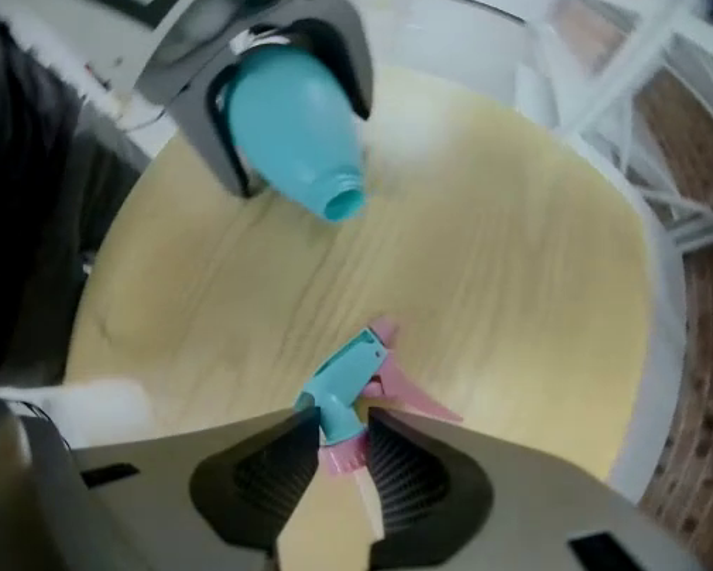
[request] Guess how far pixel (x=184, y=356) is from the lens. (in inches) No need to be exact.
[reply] About 5 in from the camera.
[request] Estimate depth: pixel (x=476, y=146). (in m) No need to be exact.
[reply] The depth is 0.18 m.
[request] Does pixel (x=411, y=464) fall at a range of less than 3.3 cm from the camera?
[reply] nope
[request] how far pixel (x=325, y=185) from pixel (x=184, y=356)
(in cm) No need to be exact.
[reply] Close to 17 cm.
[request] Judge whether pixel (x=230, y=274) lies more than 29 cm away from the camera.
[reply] nope
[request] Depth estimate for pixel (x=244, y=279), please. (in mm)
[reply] Around 152 mm.
